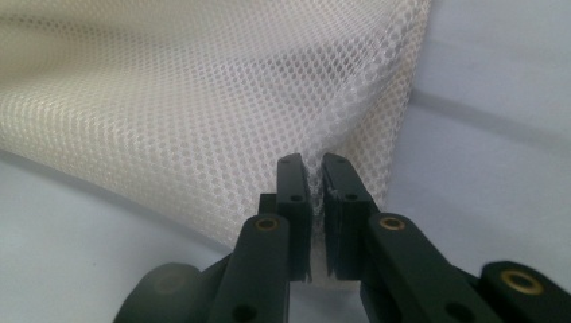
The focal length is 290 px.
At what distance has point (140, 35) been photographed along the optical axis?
0.184 meters

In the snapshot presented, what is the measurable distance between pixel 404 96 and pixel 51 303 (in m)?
0.183

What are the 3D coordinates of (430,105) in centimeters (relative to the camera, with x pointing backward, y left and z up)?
(-14.5, -7.2, 2.8)

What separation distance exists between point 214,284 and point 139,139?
99mm

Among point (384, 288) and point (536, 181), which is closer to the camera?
point (384, 288)

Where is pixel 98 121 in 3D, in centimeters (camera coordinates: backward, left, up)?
(-14.2, 9.1, 1.9)

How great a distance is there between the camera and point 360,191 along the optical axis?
7.8cm

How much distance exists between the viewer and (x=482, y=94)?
14.3 cm

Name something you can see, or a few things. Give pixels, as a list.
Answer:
- mesh [202,101]

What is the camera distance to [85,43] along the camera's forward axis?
18.8cm

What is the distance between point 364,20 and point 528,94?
0.090 metres

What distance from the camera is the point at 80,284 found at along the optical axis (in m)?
0.127

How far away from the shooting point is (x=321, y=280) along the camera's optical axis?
94 millimetres

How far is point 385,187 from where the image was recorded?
0.370 ft

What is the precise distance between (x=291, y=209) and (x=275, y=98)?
0.086 m

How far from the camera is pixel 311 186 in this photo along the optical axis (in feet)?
0.316

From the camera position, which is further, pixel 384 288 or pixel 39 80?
pixel 39 80

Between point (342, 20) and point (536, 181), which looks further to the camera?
point (342, 20)
